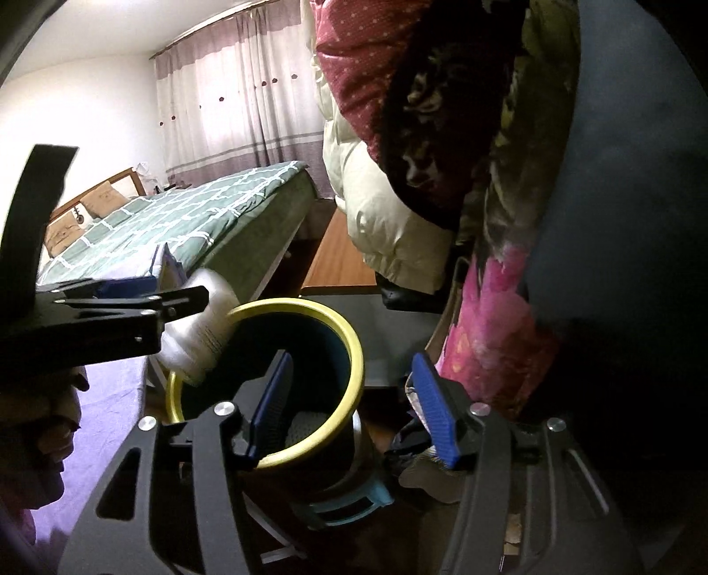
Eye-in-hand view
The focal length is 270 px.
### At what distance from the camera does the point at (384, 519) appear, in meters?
0.573 m.

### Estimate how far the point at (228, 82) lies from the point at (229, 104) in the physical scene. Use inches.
11.5 in.

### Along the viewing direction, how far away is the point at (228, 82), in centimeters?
214.6 cm.

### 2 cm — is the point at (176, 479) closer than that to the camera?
No.

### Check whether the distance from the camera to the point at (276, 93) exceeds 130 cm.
Yes.

